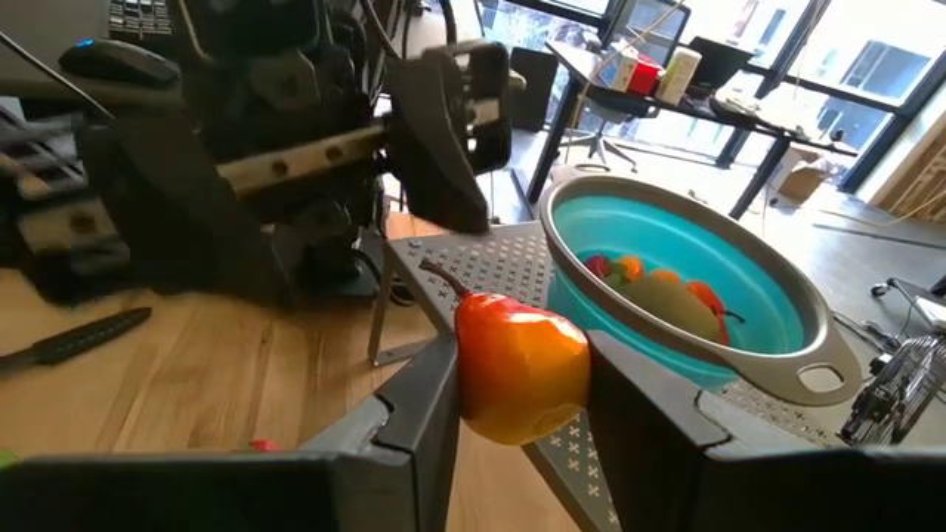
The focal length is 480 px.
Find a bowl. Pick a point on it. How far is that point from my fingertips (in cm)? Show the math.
Where the fingertips would meet: at (528, 346), depth ≈ 10.9 cm
Bowl: at (609, 215), depth ≈ 39.3 cm
Forward = object depth − fingertip depth = 39.3 − 10.9 = 28.4 cm
Right of the fingertips ≈ 9.4 cm
Down from the fingertips ≈ -5.9 cm
Total distance = √(forward² + right² + down²) = √(28.4² + 9.4² + (-5.9)²) = 30.5 cm
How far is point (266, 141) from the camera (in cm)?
17.1
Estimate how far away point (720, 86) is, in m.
2.375
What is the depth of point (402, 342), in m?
0.479
